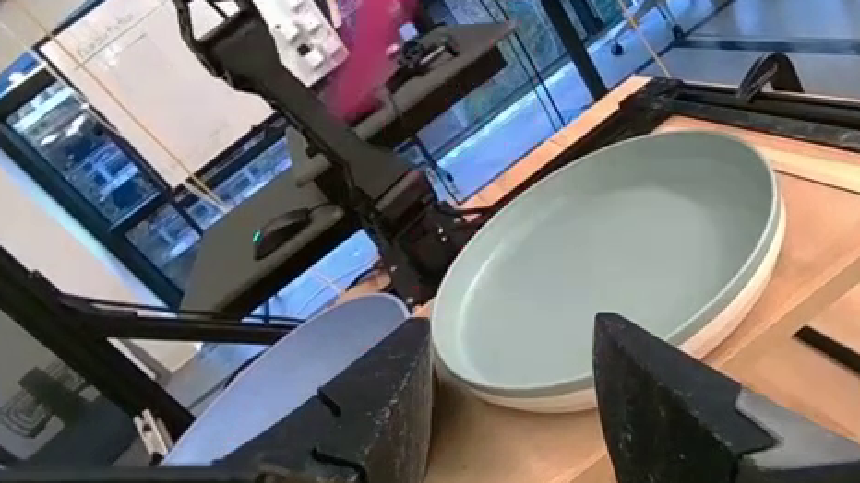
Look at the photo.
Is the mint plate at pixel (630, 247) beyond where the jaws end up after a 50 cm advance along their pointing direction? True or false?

false

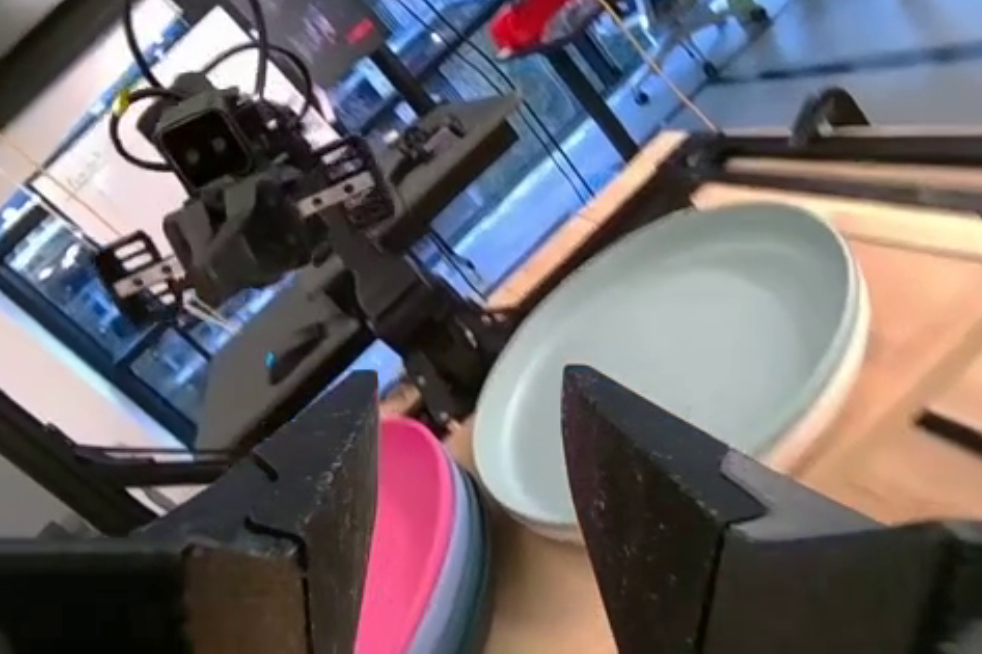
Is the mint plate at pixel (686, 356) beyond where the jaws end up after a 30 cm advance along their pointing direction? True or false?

false

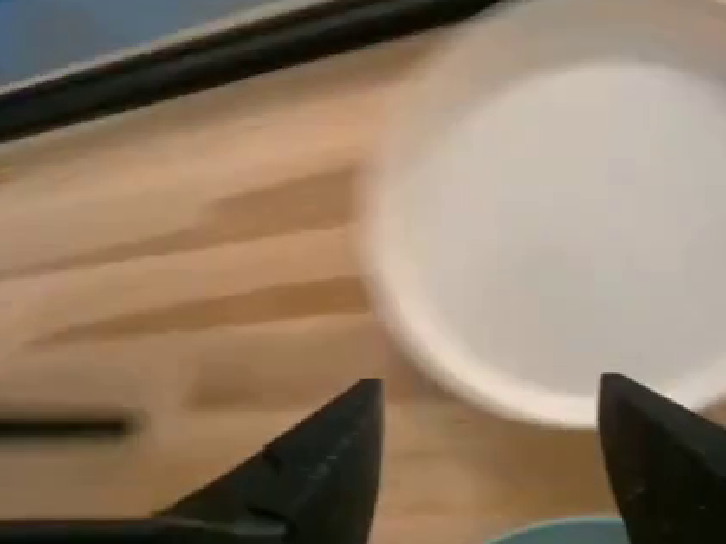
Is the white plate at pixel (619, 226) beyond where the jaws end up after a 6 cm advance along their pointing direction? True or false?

true

